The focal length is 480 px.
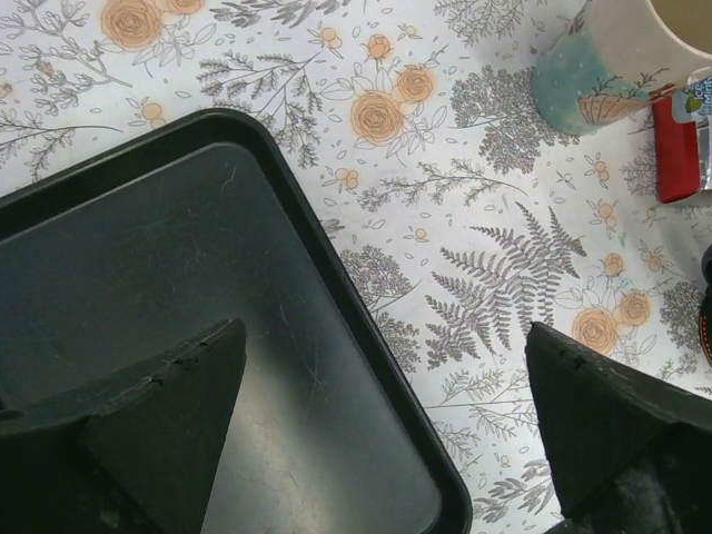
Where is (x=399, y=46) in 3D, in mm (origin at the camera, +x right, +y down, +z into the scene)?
(34, -170, 366)

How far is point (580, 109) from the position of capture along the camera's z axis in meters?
0.334

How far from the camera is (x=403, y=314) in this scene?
1.137ft

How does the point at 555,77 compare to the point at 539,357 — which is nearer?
the point at 539,357

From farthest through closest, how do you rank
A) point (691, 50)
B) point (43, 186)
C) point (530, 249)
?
point (530, 249), point (43, 186), point (691, 50)

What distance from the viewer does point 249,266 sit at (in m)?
0.336

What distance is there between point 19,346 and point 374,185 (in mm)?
255

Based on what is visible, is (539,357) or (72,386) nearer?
(539,357)

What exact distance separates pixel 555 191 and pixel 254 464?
301 mm

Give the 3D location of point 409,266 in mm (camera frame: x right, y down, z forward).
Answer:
(40, 0, 350)

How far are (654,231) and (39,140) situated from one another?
0.461m

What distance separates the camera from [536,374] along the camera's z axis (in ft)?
0.437

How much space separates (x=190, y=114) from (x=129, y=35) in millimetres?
84

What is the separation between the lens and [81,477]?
74 mm

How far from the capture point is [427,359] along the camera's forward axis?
34.5cm

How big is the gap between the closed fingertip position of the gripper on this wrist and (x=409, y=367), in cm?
20.4

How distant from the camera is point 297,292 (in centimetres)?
33.8

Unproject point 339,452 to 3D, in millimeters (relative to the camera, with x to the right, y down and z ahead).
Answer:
(-11, 129, 331)

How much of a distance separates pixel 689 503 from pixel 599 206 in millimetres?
353

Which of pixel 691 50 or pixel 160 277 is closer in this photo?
pixel 691 50

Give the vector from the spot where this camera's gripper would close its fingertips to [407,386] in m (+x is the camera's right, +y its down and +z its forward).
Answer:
(0.027, 0.060, 0.170)

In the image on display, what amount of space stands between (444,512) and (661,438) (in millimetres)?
297

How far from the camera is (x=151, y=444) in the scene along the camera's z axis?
0.308 feet

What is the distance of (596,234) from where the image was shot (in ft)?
1.216

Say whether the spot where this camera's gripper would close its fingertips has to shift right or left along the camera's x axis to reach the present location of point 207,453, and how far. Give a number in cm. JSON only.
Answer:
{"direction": "left", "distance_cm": 4.5}

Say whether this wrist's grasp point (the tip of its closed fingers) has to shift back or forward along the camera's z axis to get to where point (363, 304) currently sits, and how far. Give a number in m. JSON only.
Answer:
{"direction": "forward", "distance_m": 0.171}

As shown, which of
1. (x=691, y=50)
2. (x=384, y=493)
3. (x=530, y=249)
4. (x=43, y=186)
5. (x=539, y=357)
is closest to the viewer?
(x=539, y=357)
